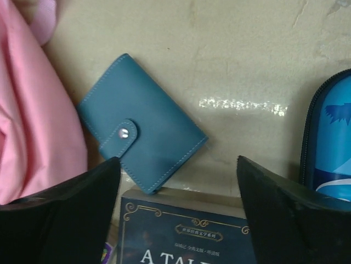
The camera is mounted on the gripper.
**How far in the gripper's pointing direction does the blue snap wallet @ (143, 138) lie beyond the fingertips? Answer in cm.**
The remaining forward travel before the fingers are even with the blue snap wallet @ (143, 138) is 3.5 centimeters.

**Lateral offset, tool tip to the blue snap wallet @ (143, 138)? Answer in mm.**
Measured sideways from the fingers, the position of the blue snap wallet @ (143, 138) is 30 millimeters to the left.

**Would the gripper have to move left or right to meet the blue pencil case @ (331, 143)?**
The blue pencil case @ (331, 143) is positioned to the gripper's right.

